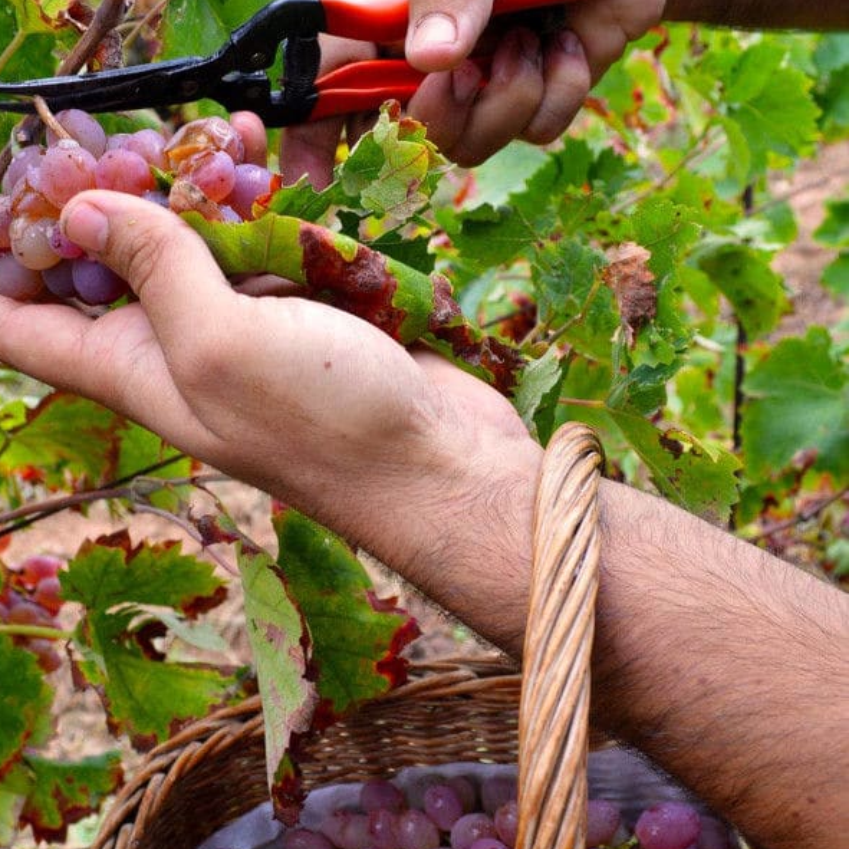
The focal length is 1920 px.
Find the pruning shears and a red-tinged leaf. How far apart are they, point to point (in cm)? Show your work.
Pruning shears: pixel (298, 56), depth ≈ 62.2 cm
Red-tinged leaf: pixel (362, 288), depth ≈ 51.6 cm
Difference across the image ≈ 8.9 cm
Depth difference = 62.2 - 51.6 = 10.6 cm
Straight-line distance = √(difference across the image² + depth difference²) = √(8.9² + 10.6²) = 13.8 cm
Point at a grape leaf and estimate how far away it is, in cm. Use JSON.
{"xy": [276, 673], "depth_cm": 53.7}
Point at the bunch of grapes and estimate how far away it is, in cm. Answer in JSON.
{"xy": [104, 165], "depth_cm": 54.0}
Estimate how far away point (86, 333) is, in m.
0.544
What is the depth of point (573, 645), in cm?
47.4
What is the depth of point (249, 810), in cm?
72.3
